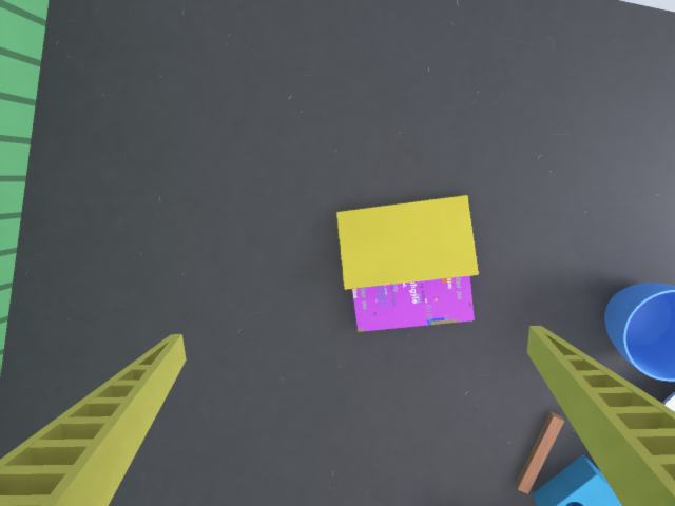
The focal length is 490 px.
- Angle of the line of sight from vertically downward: 11 deg
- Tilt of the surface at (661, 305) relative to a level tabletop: 1 deg
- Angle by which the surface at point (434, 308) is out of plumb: 90 deg
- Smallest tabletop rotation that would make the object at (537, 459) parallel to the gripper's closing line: 68 deg
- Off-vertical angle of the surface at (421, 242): 74 deg
